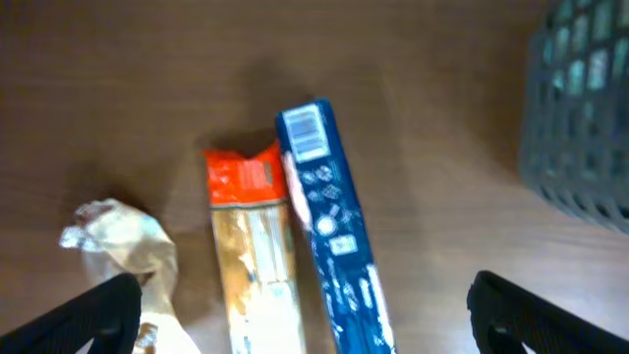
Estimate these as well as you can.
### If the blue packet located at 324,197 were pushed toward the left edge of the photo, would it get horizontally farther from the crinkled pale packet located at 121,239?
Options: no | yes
no

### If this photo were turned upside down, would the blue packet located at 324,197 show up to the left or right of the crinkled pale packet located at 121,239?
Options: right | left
left

